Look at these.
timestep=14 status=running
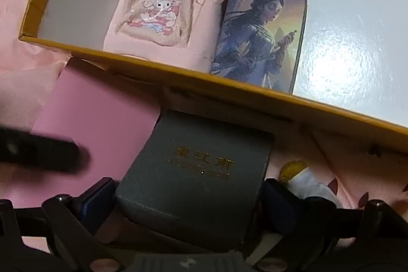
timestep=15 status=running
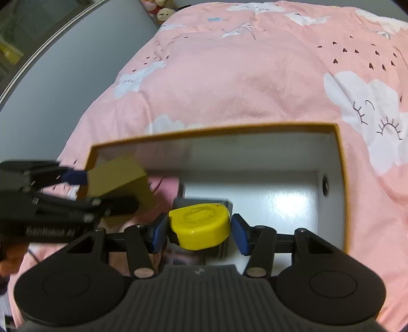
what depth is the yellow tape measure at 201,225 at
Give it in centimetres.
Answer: 12.0 cm or so.
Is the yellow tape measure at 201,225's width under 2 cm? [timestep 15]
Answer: no
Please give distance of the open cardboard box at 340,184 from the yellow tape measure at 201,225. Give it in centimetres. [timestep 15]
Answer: roughly 11.5 cm
